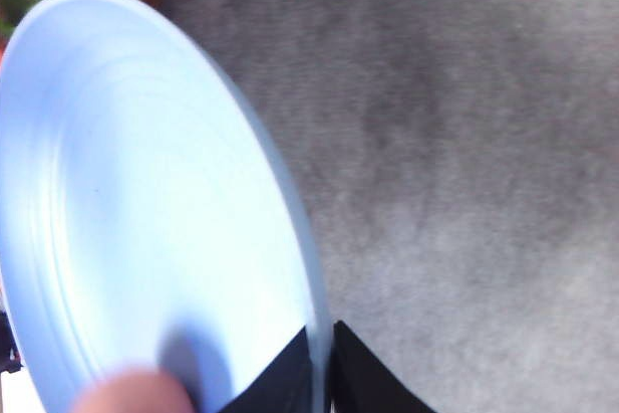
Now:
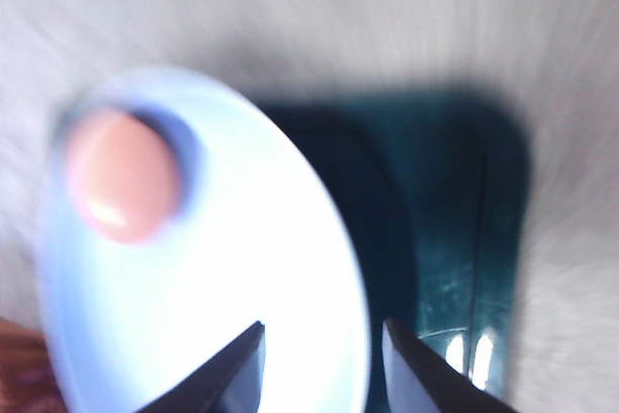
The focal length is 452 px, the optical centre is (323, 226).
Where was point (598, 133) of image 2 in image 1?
out of view
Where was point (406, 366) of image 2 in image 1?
on the gripper
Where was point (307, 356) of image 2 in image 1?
out of view
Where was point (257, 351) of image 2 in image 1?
on the gripper
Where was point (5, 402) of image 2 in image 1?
out of view
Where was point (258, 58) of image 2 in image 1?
out of view
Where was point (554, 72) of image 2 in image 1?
out of view
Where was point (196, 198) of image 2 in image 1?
out of view
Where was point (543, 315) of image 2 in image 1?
out of view
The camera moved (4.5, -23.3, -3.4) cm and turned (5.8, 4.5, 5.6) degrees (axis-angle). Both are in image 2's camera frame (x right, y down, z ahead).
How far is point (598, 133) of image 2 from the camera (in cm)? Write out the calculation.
Same point in image 1: out of view, so can't triangulate
Estimated depth ≈ 13.4 cm
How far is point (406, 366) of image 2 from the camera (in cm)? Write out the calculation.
Same point in image 1: it moves with the camera, so can't triangulate
Estimated depth ≈ 9.7 cm
